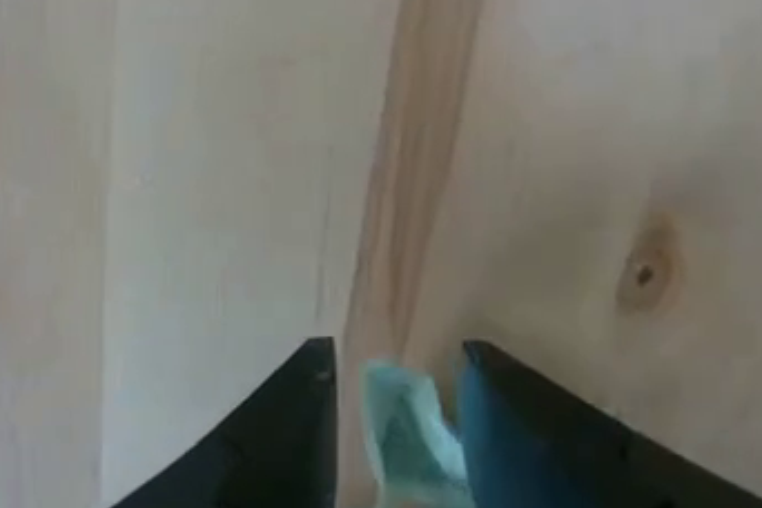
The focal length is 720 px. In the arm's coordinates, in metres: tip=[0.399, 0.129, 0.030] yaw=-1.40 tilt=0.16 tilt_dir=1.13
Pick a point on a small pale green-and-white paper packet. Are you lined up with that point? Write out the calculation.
Small pale green-and-white paper packet: at (408, 437)
Spot straight below the gripper: (405, 331)
Gap right in the image: about 0.001 m
Gap up in the image: about -0.020 m
Image right, in the arm's axes = (cos(yaw), sin(yaw)) = (cos(-1.40), sin(-1.40)) = (0.170, -0.985)
Image up, in the arm's axes = (-sin(yaw), cos(yaw)) = (0.985, 0.170)
Move = gap right * image right + gap up * image up = 0.001 * (0.170, -0.985) + (-0.020) * (0.985, 0.170) = (-0.020, -0.004) m
Target = tip + move = (0.399, 0.129) + (-0.020, -0.004) = (0.379, 0.125) m
Distance to move = sqrt((-0.020)^2 + (-0.004)^2) = 0.02040 m
Lined up (within 0.02 m)? 0.02040 >= 0.02, so no
